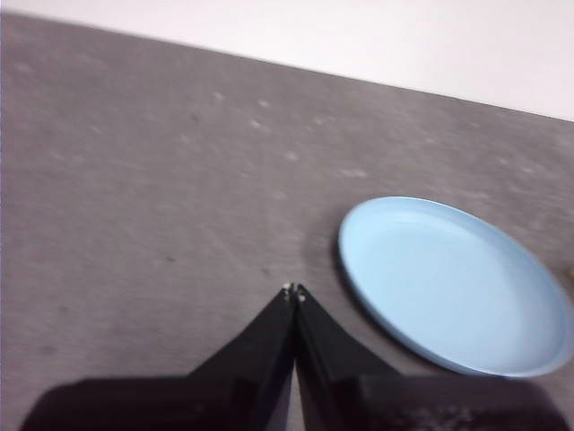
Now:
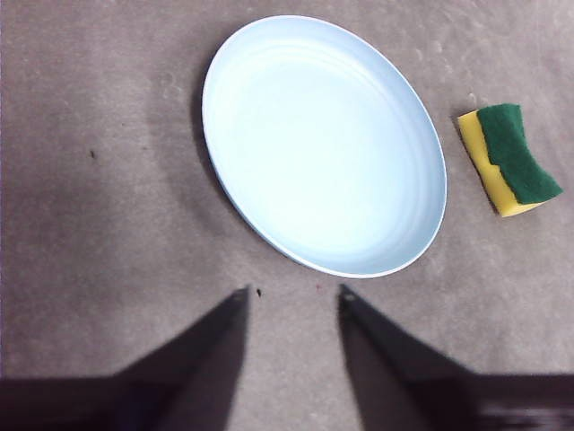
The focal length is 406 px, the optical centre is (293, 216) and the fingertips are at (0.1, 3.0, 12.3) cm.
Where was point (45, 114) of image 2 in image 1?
[238, 247]
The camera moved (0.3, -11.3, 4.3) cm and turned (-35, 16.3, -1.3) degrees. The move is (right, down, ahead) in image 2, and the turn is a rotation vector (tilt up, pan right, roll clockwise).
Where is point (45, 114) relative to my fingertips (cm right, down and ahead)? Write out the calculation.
In image 1: (238, 247)
Lens distortion: small
With the camera's turn undone = (238, 247) rotated by (35, -16.3, 1.3) degrees = (89, -40)
Disparity in y = -40 - 114 = -154 px
Pixels from centre = -40 - 216 = -256 px
Depth = (focal length · move down - pixels from centre · move ahead) / disparity = (406 · (-11.3) - (-256) · 4.3) / (-154) = (-4587.8 - (-1100.8)) / (-154) = -3487 / (-154) = 22.6 cm
Right of the camera = (x - centre x) · depth / focal length = (45 - 293) · 22.6 / 406 = -13.8 cm
Down from the camera = (y - centre y) · depth / focal length = (114 - 216) · 22.6 / 406 = -5.7 cm
Offset = (right, down, depth) - fingertips = (-13.8, -5.7, 22.6) - (0.1, 3.0, 12.3) = (-13.9, -8.7, 10.3) cm
Between the fingers? no
